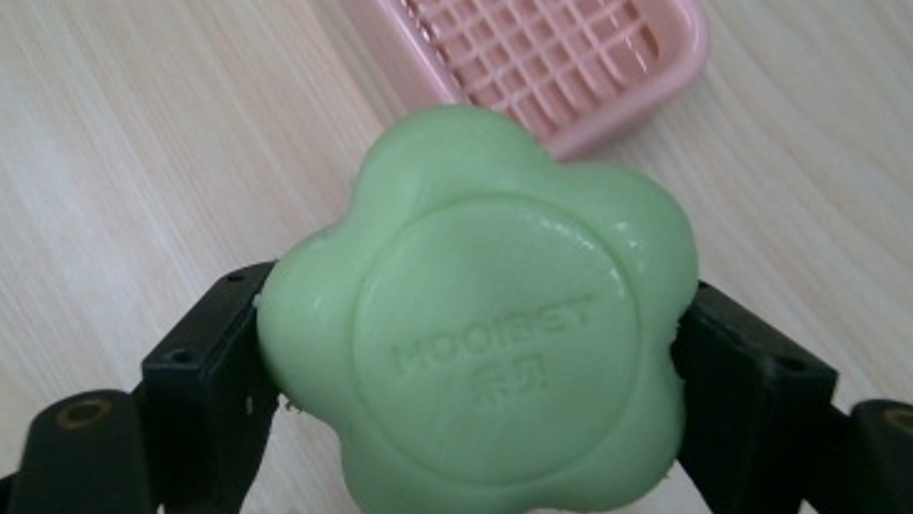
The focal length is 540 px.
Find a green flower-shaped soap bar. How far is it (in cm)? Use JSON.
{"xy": [467, 315], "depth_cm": 6.7}
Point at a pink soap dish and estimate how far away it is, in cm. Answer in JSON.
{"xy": [560, 41], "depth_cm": 17.9}
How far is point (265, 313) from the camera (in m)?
0.075
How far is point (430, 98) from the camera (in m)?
0.160
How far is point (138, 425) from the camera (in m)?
0.062
